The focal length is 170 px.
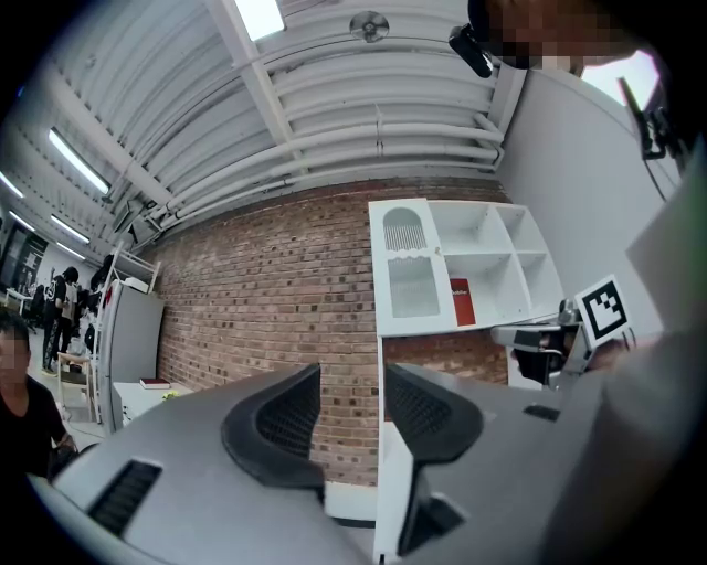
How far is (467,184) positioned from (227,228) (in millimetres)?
2375

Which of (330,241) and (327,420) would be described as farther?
(330,241)

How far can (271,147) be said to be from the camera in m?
1.304

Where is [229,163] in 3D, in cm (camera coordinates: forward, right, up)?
(136.5, -134.5, 128.6)

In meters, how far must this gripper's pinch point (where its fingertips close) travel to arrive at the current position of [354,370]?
0.863

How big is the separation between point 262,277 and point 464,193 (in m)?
1.779

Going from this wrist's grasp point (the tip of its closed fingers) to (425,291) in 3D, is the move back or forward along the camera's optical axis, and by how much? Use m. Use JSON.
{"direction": "forward", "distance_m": 0.511}

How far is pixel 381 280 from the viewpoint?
66.2 centimetres

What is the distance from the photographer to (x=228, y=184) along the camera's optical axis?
4.377 ft

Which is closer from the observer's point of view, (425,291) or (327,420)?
(425,291)

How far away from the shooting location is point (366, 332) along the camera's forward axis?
91.6 cm

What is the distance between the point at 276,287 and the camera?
110.7 cm

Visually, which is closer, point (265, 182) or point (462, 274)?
point (462, 274)

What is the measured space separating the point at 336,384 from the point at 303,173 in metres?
1.626

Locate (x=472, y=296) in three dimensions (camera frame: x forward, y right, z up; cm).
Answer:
(80.9, 66.4, -8.6)

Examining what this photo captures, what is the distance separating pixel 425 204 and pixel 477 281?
1.738 ft

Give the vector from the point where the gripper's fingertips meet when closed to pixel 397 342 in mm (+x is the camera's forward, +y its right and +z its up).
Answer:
(757, 238, -286)

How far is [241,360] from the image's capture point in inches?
37.76

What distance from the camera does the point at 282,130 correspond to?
1.038 meters

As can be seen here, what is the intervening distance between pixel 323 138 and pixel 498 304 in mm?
1551

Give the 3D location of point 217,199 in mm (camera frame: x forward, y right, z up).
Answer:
(1348, -1390, 844)

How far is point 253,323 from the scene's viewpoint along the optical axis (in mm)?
1038

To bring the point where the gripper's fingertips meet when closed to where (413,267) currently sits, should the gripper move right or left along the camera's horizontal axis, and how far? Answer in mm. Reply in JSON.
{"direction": "right", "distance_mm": 246}

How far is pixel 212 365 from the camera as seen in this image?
38.27 inches

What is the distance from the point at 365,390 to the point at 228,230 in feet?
6.060

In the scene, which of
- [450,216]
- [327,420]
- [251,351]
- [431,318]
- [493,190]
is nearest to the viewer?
[431,318]

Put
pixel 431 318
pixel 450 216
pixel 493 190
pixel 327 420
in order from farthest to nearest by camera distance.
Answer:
pixel 493 190 → pixel 450 216 → pixel 327 420 → pixel 431 318
